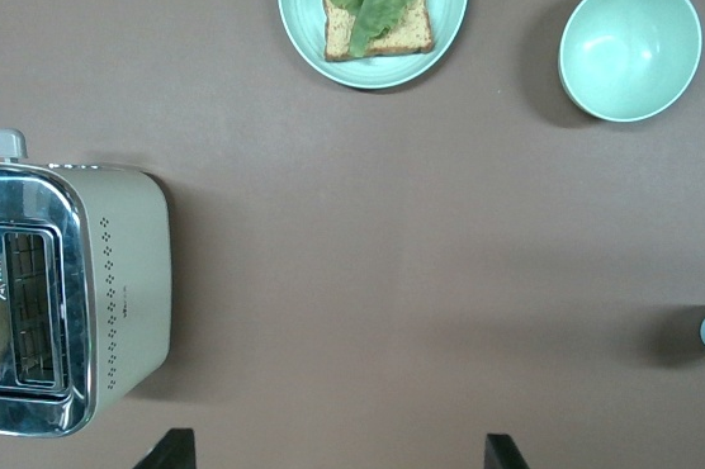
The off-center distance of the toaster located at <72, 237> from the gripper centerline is 24.8 cm left.
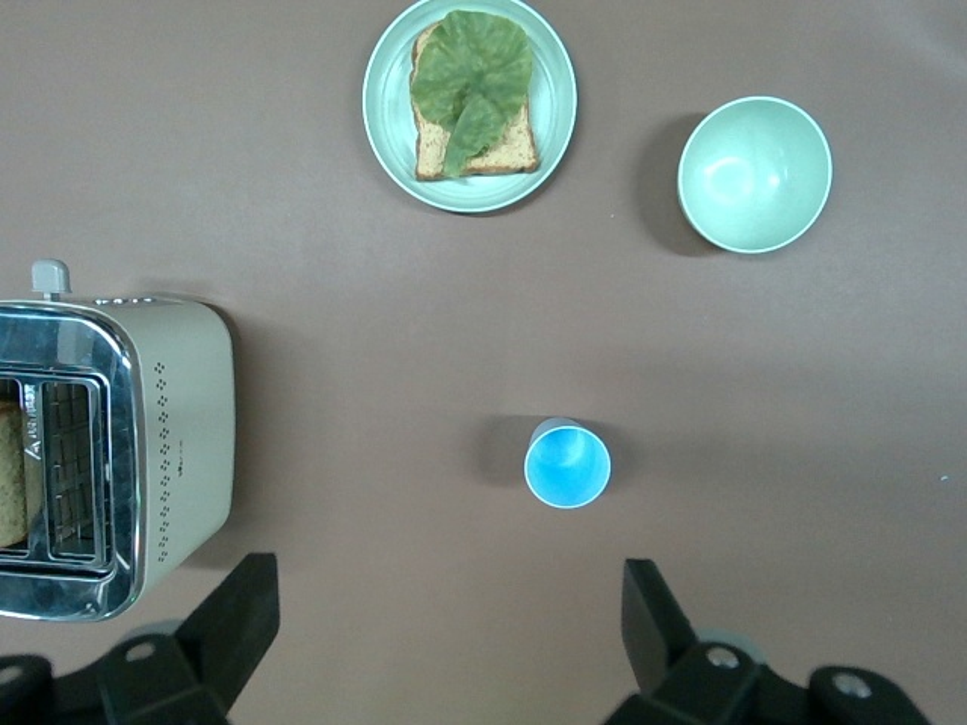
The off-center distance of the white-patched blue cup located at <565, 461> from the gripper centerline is 8.8 cm right.
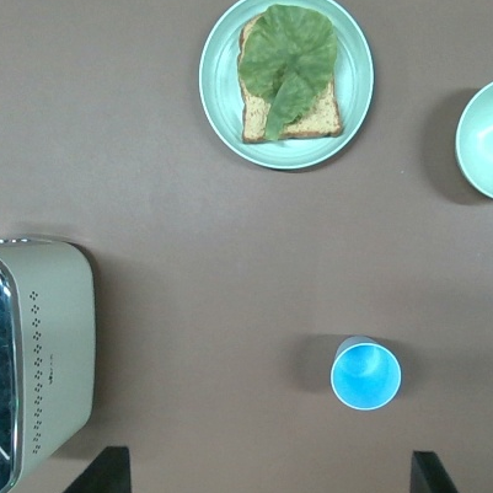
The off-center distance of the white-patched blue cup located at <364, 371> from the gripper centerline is 8.8 cm right.
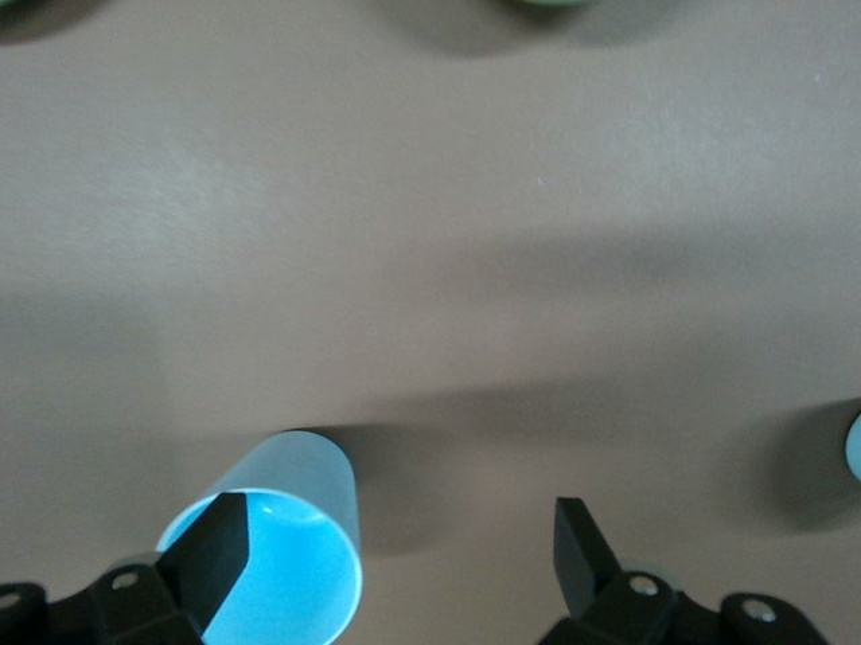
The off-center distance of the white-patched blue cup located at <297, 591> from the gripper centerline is 5.2 cm left.
